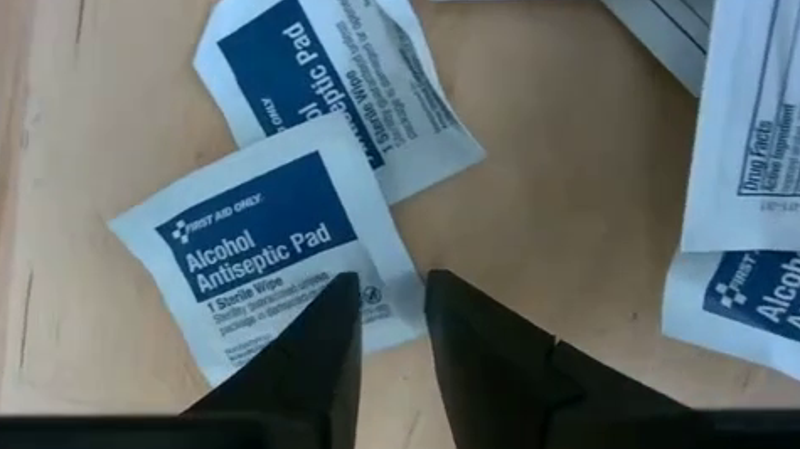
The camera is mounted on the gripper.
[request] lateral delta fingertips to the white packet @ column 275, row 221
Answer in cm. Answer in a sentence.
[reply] The side offset from the fingertips to the white packet @ column 275, row 221 works out to 2.6 cm left.
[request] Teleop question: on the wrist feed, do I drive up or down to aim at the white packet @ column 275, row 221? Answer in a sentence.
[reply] In the wrist camera frame, the gripper points at the white packet @ column 275, row 221 by going up.
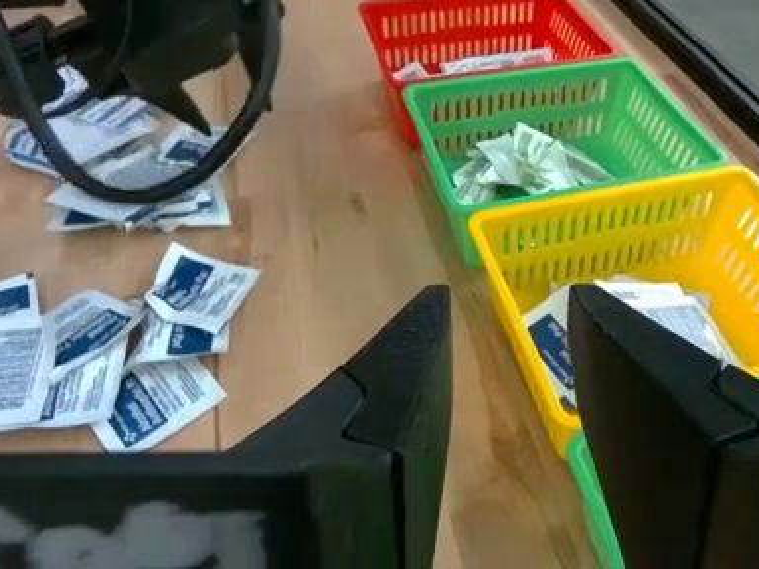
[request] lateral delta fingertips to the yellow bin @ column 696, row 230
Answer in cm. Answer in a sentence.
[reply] The side offset from the fingertips to the yellow bin @ column 696, row 230 works out to 11.6 cm right.
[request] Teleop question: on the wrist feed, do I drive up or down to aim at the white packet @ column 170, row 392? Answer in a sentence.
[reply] In the wrist camera frame, the gripper points at the white packet @ column 170, row 392 by going down.
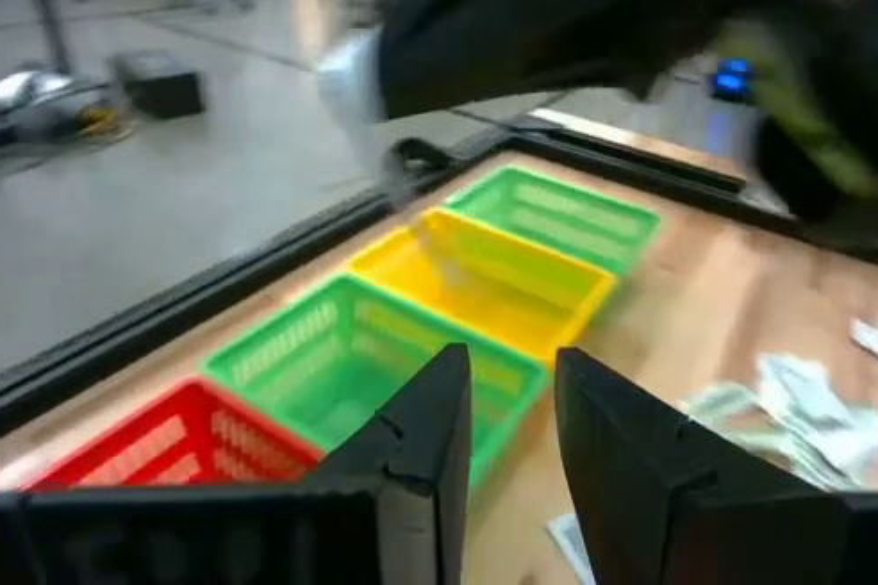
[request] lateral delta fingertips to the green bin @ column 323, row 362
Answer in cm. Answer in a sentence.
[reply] The side offset from the fingertips to the green bin @ column 323, row 362 works out to 10.1 cm left.
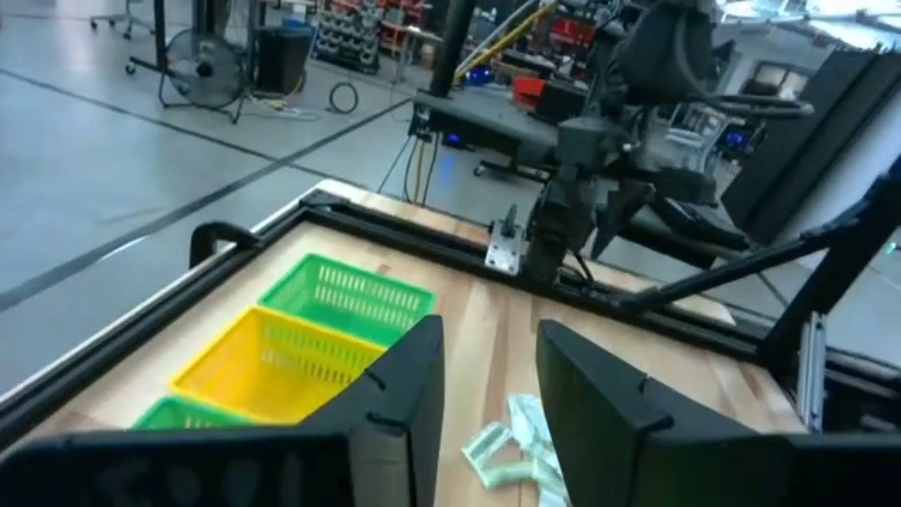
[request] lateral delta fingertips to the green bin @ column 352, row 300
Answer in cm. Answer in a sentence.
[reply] The side offset from the fingertips to the green bin @ column 352, row 300 works out to 12.7 cm left.
